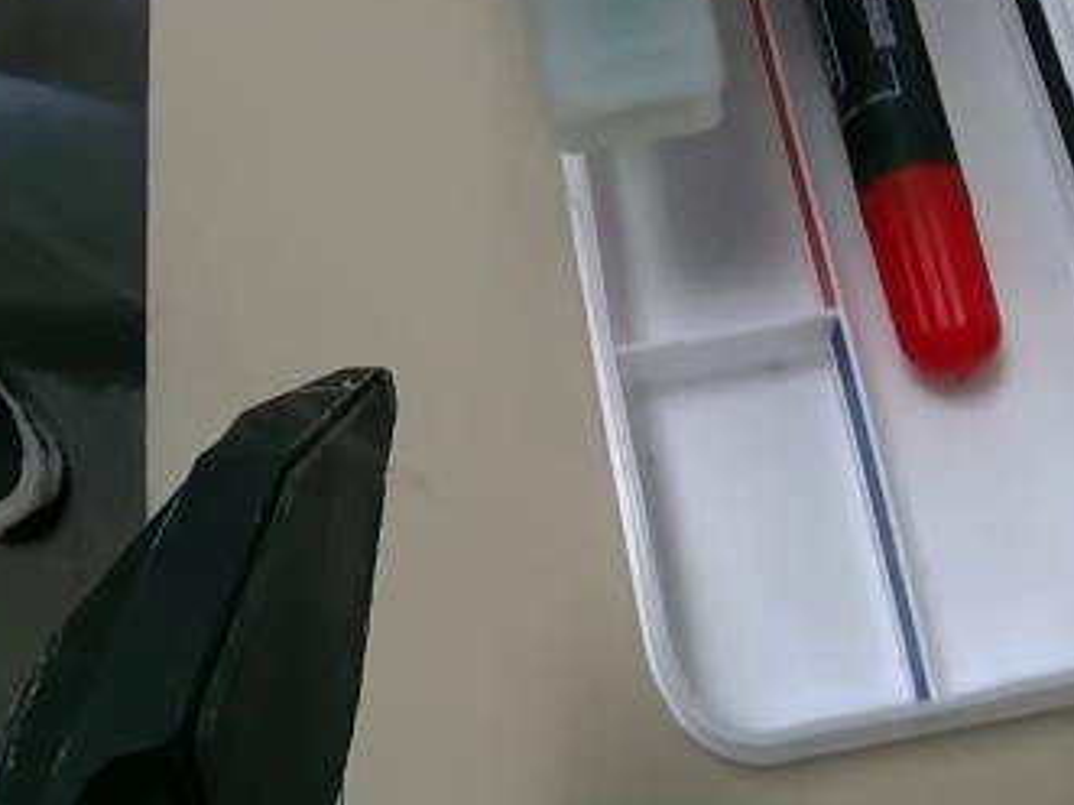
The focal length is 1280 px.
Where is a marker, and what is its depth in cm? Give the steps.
Pixel: (890, 111)
Edge pixels: (833, 80), (927, 55)
Size in the image = √((927 − 833)² + (80 − 55)²) = 97 px
Physical size ≈ 1.6 cm
Depth = focal length × physical size / size in the image = 1280 × 1.6 / 97 = 21.1 cm
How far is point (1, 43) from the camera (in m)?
1.09
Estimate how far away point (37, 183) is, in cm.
39.7
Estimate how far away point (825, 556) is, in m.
0.19
